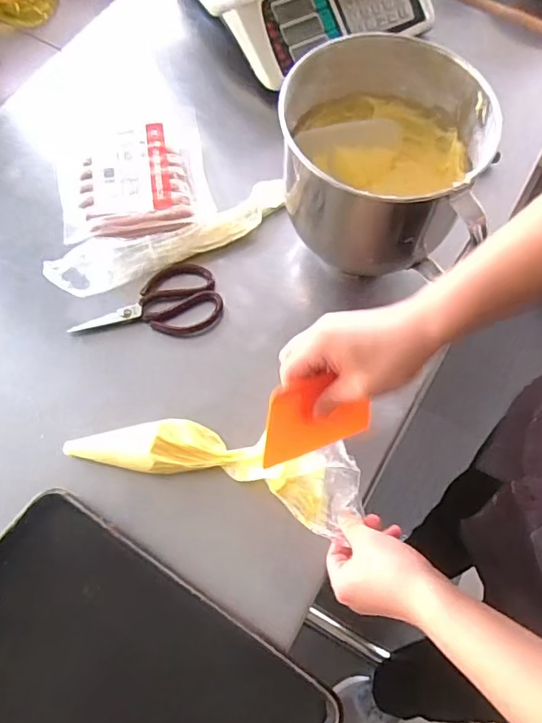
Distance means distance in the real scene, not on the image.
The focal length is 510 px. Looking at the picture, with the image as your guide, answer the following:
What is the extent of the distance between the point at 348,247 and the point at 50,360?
1.380 ft

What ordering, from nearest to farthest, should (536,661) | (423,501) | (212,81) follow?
1. (536,661)
2. (212,81)
3. (423,501)

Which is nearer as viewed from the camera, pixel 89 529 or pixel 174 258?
pixel 89 529

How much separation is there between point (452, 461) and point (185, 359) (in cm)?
89.3

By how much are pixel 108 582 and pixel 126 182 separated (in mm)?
509

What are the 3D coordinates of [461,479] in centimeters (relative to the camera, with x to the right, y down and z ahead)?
(33.2, 20.6, 85.2)

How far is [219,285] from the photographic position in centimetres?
70.7

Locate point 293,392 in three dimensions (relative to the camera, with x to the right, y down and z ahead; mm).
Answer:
(21, 29, 455)

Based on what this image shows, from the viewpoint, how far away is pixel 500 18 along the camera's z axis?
3.324ft

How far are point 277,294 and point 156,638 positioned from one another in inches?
17.73

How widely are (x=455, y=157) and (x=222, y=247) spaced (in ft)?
1.051

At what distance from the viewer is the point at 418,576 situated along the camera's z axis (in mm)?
429

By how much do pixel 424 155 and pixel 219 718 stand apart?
708 mm

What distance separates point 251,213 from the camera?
0.743 m

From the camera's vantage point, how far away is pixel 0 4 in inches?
88.08

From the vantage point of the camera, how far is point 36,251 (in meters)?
0.728

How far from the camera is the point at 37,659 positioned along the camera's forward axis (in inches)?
21.17

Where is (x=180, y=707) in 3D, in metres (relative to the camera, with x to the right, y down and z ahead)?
(-0.096, 0.368, 0.524)

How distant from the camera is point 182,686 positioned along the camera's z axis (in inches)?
20.98

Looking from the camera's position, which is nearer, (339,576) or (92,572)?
(339,576)

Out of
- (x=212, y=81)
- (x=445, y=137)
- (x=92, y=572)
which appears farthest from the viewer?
(x=212, y=81)

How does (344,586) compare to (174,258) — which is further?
(174,258)

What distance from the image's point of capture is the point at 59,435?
62.5cm
